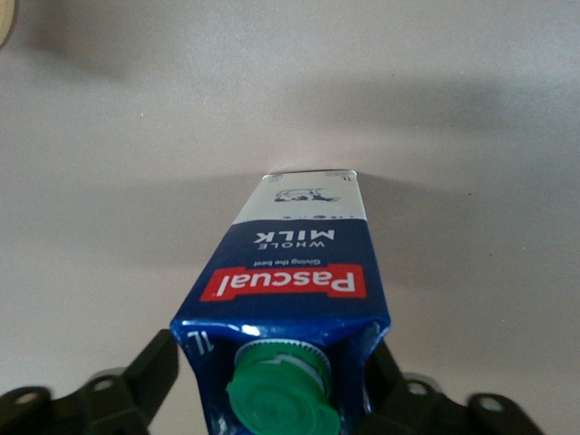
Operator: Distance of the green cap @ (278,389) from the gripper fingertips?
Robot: Around 6.5 cm
